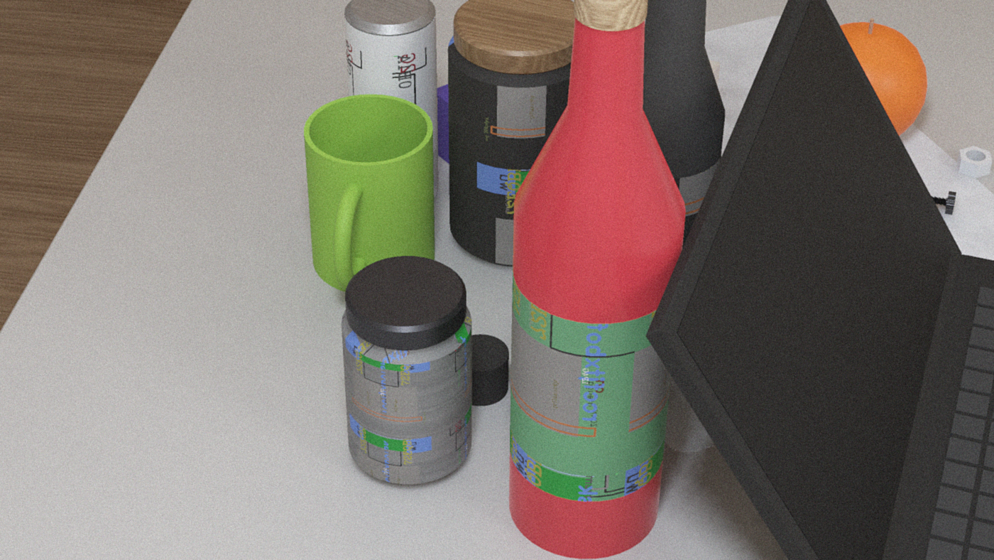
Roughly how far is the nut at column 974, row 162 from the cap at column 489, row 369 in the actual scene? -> 37.7 centimetres.
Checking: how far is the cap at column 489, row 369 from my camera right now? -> 94.7 centimetres.
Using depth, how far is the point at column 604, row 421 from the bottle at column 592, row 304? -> 7.0 centimetres.
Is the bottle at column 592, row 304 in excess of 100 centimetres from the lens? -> No.
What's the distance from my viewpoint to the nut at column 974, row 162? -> 113.0 centimetres.
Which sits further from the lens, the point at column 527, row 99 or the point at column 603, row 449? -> The point at column 527, row 99.
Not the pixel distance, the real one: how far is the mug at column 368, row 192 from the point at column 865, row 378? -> 29.1 centimetres.
